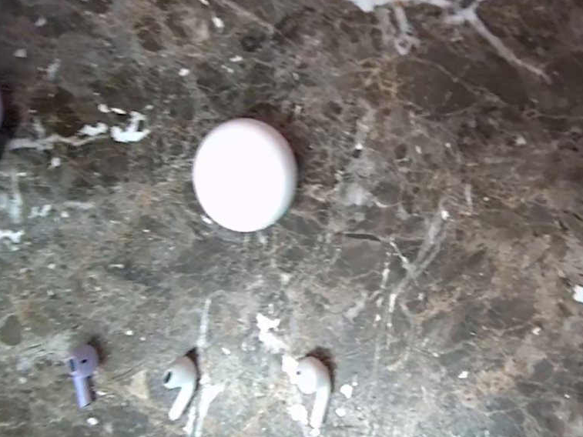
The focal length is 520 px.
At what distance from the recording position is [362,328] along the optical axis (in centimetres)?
24.7

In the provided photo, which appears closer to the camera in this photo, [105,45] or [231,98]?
[231,98]

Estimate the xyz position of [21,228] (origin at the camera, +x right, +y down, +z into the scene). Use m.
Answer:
(-0.148, 0.005, 0.309)

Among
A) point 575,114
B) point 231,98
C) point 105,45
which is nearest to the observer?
point 575,114

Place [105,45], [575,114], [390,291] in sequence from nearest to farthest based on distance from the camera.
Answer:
[575,114] < [390,291] < [105,45]

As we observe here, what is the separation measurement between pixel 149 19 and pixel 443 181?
16.9 centimetres

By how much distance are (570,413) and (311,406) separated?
0.393 ft

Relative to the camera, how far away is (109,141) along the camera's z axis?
288 mm

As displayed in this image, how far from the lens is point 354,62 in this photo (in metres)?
0.24

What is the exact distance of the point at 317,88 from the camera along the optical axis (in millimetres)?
249

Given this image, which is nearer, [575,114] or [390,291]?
[575,114]

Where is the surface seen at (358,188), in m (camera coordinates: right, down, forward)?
(0.033, -0.013, 0.244)

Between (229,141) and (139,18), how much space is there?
8.8 centimetres

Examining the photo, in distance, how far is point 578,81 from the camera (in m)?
0.21

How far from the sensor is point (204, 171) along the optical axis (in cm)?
24.9

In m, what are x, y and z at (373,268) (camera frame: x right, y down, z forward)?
(0.041, 0.022, 0.244)

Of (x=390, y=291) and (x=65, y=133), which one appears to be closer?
(x=390, y=291)

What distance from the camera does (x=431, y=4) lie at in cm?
22.9

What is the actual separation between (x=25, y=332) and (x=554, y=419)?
0.928 feet

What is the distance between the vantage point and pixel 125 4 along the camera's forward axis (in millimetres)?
281

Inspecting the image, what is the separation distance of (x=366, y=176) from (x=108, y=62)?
0.15 meters

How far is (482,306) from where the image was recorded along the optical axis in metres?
0.23

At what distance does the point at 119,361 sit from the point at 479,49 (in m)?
0.24
